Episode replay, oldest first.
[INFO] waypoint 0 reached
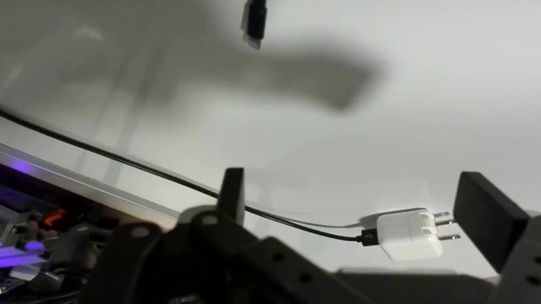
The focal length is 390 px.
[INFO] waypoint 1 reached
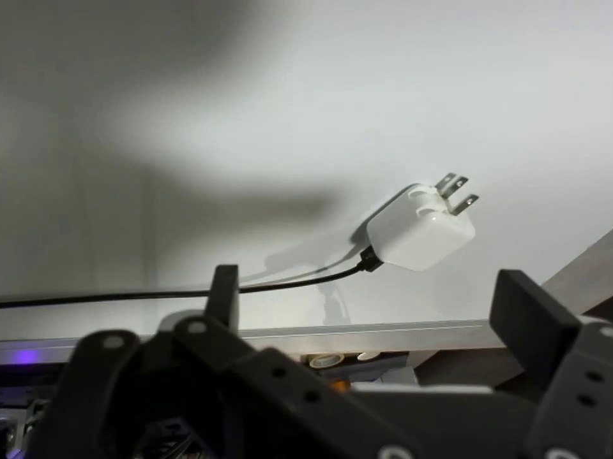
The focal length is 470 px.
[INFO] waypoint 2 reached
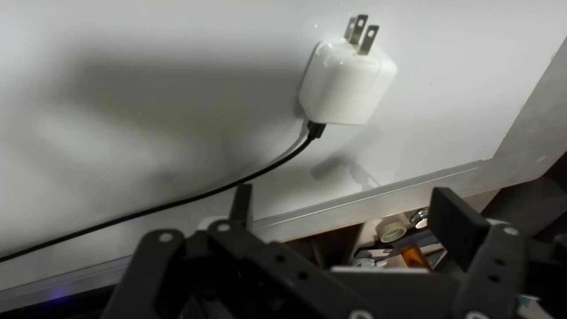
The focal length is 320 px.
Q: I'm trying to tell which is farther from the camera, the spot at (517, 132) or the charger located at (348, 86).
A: The spot at (517, 132)
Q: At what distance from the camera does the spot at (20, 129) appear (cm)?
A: 18.1 cm
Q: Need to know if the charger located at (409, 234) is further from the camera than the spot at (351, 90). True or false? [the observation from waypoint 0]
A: True
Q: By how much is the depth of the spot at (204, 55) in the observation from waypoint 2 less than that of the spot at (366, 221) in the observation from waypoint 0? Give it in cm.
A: 17.2 cm
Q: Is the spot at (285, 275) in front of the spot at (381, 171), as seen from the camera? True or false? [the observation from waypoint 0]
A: True
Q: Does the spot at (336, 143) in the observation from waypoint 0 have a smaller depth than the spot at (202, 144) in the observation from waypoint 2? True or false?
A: False
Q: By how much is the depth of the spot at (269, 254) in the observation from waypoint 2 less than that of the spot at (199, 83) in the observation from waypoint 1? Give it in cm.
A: 9.5 cm
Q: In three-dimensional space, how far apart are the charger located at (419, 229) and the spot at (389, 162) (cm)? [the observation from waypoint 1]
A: 4.0 cm
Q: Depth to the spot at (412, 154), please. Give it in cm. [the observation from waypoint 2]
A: 30.3 cm
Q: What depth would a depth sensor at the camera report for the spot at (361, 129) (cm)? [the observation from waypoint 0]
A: 24.5 cm
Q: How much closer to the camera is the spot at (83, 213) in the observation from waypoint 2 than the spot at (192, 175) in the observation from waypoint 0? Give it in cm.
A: 6.9 cm
